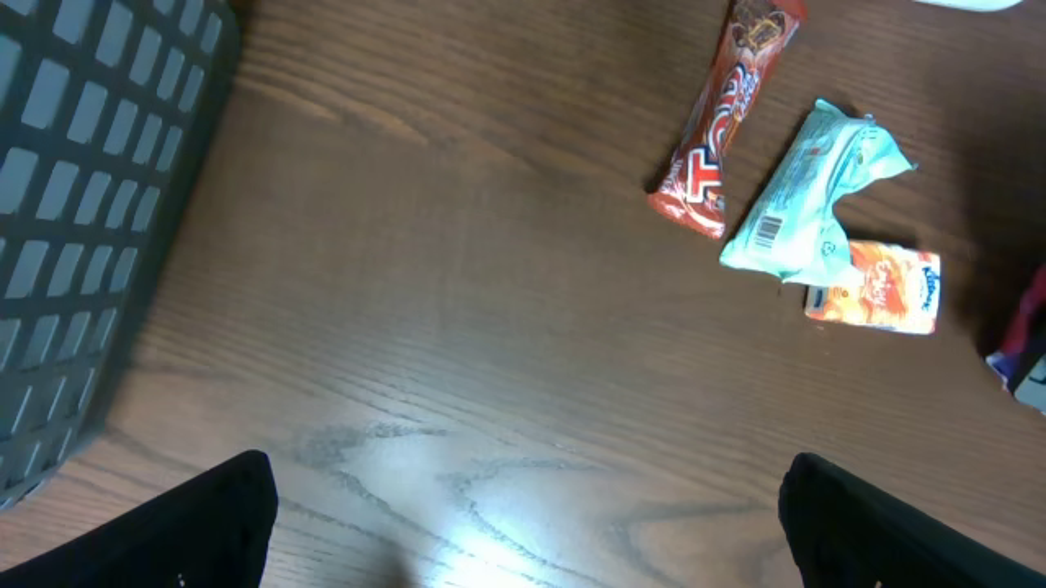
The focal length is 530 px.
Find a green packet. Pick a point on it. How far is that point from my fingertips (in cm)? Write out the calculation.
Where the fingertips would meet: at (521, 483), depth ≈ 9.5 cm
Green packet: at (790, 244), depth ≈ 33.2 cm
Forward = object depth - fingertip depth = 33.2 - 9.5 = 23.7 cm
Right of the fingertips ≈ 16.6 cm
Down from the fingertips ≈ -6.6 cm
Distance = sqrt(forward^2 + right^2 + down^2) = sqrt(23.7^2 + 16.6^2 + (-6.6)^2) = 29.7 cm
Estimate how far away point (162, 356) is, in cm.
35.3
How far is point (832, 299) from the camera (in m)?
0.338
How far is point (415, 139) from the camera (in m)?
0.356
